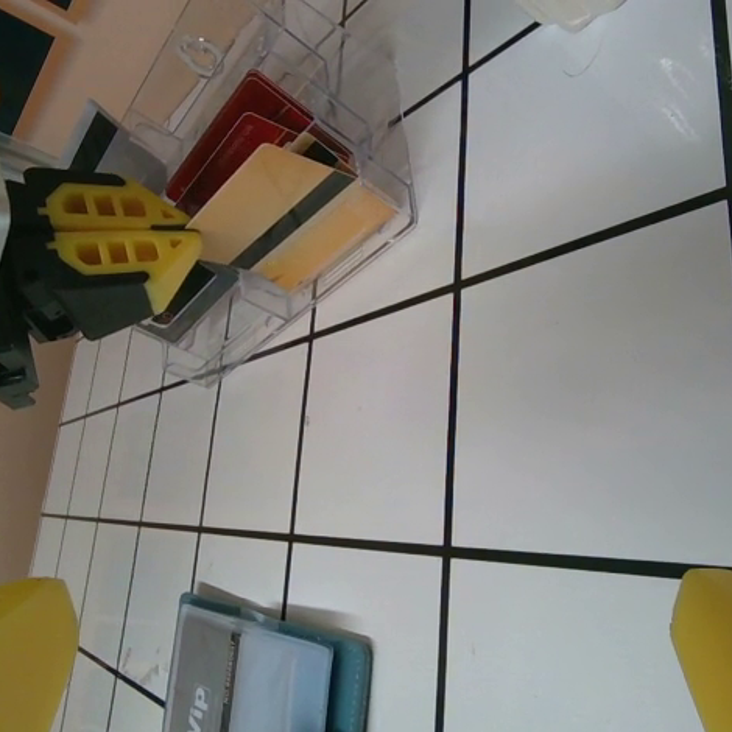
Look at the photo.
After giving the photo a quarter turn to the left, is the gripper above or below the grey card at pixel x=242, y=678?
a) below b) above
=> b
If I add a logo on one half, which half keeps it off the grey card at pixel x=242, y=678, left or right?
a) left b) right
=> b
